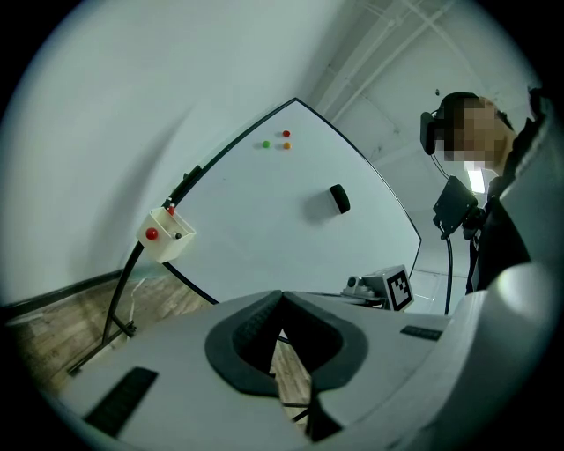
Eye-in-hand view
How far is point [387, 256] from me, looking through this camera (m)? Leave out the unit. 0.564
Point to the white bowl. no white bowl in this image
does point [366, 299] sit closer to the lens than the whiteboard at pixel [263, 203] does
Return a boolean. true
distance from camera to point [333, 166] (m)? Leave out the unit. 0.519
